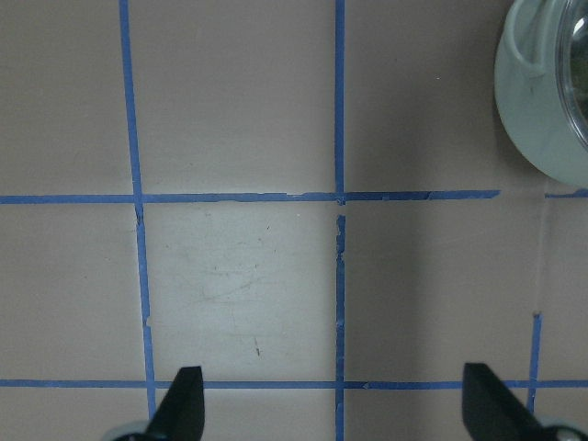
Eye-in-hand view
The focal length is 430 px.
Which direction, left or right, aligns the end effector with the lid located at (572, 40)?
right

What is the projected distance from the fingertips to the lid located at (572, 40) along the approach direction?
~8.6 in

